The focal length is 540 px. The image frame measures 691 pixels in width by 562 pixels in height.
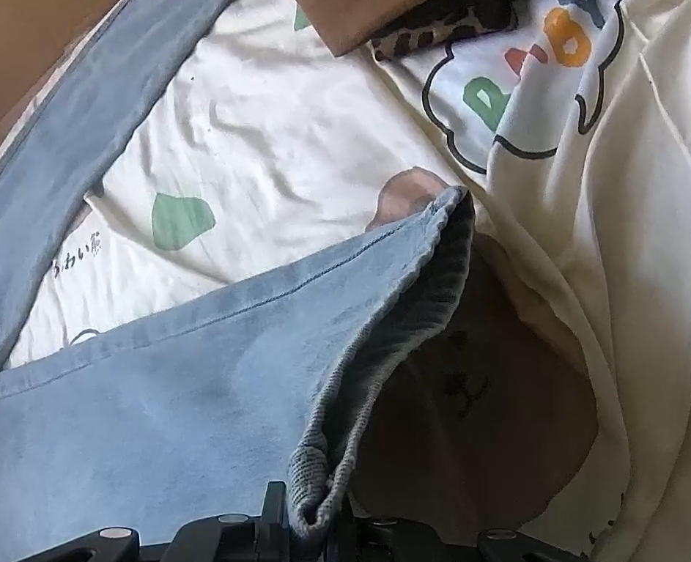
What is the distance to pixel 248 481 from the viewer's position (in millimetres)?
355

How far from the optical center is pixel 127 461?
424mm

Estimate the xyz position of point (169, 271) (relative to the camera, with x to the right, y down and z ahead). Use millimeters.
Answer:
(-141, -10, 423)

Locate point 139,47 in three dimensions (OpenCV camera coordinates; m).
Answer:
(-0.224, -0.273, 0.547)

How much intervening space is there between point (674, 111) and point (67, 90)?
2.252ft

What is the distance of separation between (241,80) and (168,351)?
23.2cm

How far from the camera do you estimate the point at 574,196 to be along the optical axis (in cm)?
27.5

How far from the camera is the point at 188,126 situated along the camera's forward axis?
18.26 inches

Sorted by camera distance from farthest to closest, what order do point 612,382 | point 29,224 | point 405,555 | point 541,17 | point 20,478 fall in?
1. point 29,224
2. point 20,478
3. point 541,17
4. point 612,382
5. point 405,555

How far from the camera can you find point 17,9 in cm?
62.2

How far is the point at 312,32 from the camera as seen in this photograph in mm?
397

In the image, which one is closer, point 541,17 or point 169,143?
point 541,17

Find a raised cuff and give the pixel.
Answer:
[388, 324]

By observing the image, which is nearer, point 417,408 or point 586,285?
point 586,285

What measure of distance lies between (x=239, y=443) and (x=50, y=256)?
0.363 metres

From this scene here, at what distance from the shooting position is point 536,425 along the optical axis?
0.270 m

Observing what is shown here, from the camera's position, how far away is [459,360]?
300 mm

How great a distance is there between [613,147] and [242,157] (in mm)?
271
